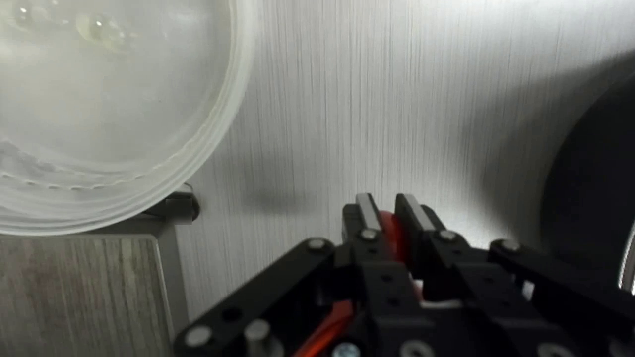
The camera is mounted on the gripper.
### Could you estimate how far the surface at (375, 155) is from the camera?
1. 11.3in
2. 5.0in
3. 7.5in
1

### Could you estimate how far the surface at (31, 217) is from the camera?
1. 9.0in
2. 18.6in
1

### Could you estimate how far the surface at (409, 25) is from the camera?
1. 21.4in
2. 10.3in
2

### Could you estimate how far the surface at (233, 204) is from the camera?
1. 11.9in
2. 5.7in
1

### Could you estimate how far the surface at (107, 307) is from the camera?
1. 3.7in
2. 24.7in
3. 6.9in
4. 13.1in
4

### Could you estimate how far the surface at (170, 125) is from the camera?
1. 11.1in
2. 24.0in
1

